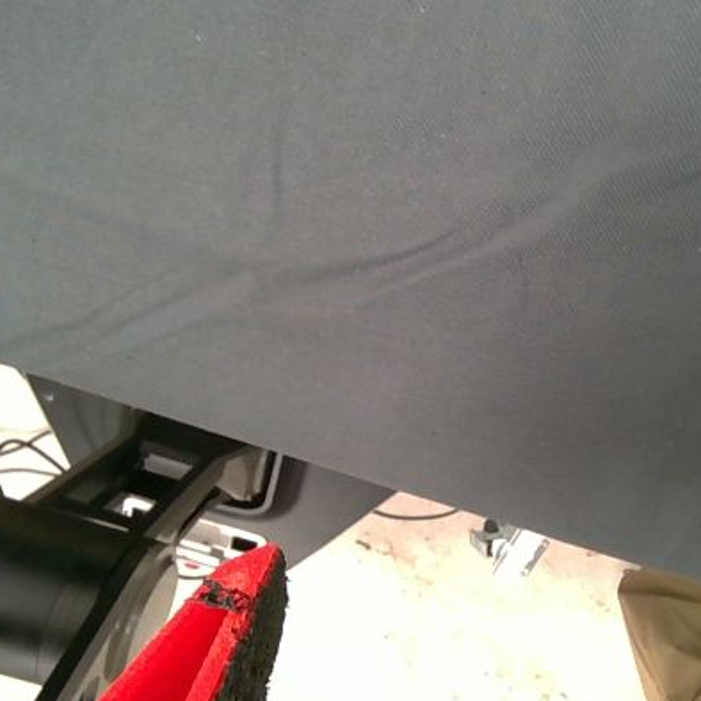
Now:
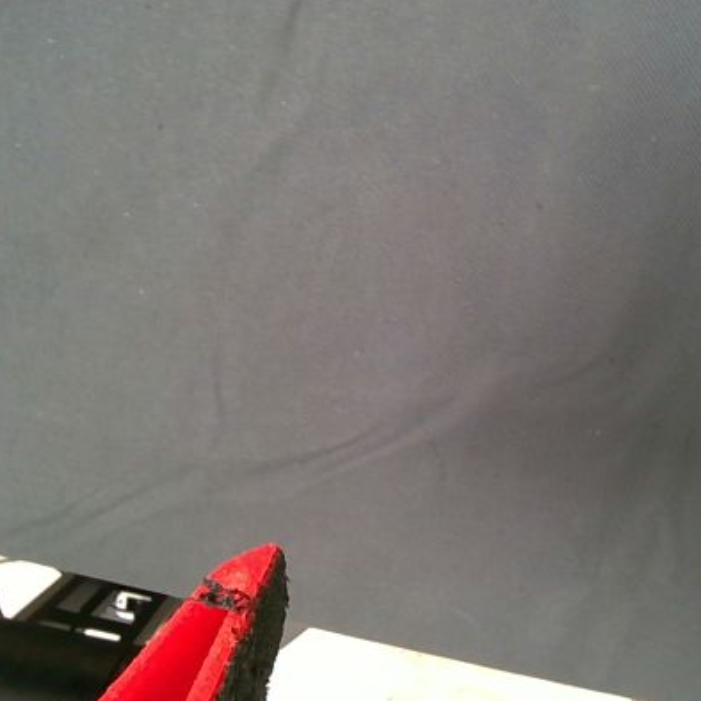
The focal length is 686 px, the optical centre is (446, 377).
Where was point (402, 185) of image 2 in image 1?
out of view
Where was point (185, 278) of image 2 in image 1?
[252, 22]
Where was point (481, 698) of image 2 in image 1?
[477, 643]
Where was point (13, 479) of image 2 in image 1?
[35, 273]
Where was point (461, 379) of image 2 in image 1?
[561, 174]
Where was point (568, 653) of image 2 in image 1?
[638, 522]
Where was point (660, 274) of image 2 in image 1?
out of view
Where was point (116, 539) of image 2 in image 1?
[147, 355]
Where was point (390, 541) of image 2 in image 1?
[456, 374]
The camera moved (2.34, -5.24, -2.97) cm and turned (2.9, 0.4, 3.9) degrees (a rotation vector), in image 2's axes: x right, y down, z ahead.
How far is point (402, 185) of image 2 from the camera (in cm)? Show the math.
In image 1: out of view, so can't triangulate
Depth by eye: about 20.8 cm
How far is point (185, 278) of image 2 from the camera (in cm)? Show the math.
In image 1: (252, 22)
Lens distortion: small
Without the rotation = (252, 22) rotated by (-2.9, -0.4, -3.9) degrees = (229, 78)
Parallax in y = 78 - 278 = -200 px
Pixels from centre = 78 - 377 = -299 px
Depth = (focal length * move down - pixels from centre * move ahead) / parallax = (686 * (-5.24) - (-299) * (-2.97)) / (-200) = (-3594.64 - 888.03) / (-200) = -4482.67 / (-200) = 22.4 cm
